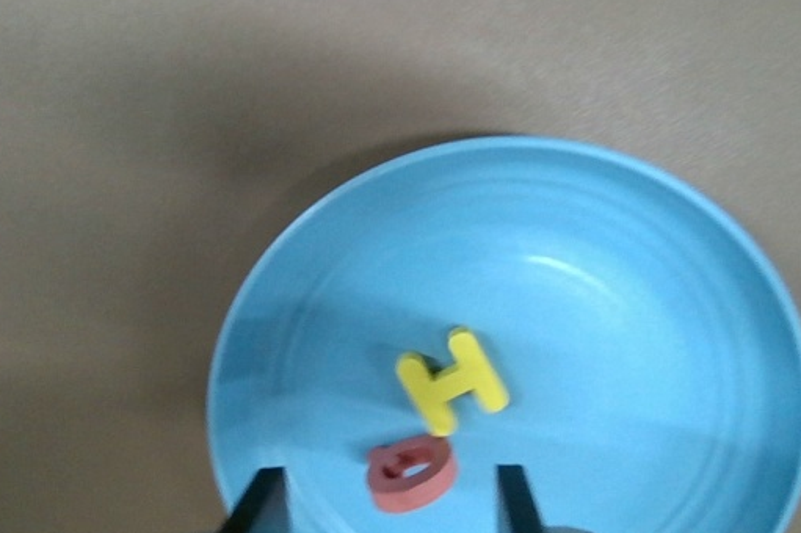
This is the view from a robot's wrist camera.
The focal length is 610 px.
Operator: Along the gripper's forward direction, how far do the fingertips have left to the blue plate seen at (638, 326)?
Robot: approx. 4.5cm
Operator: The gripper needs to line up with the blue plate; what side-to-side move does that take?
Robot: 8.1cm right
Operator: How should the TCP move vertically in its camera image, up or down, to point straight at the blue plate?
Robot: up
